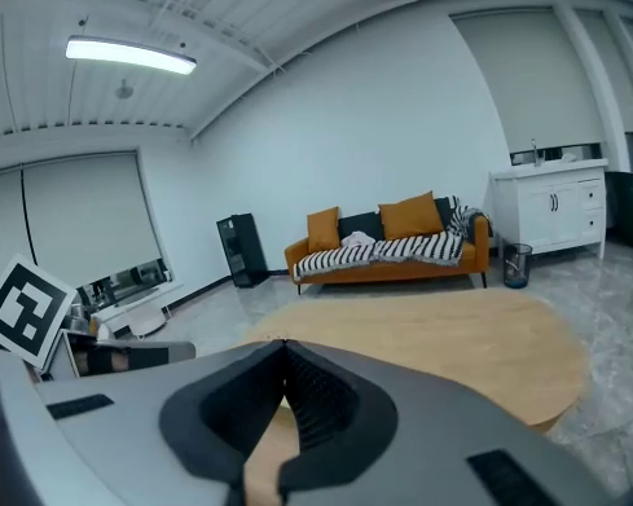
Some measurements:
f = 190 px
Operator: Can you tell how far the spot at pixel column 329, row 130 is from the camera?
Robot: About 1950 millimeters.
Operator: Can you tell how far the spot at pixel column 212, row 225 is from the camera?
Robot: About 3064 millimeters.
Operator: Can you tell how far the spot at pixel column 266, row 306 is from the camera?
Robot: About 1975 millimeters.
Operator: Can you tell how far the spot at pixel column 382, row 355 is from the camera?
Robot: About 468 millimeters.
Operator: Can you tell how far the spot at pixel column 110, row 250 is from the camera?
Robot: About 1771 millimeters.
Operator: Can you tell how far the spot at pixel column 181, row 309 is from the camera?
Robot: About 2292 millimeters.
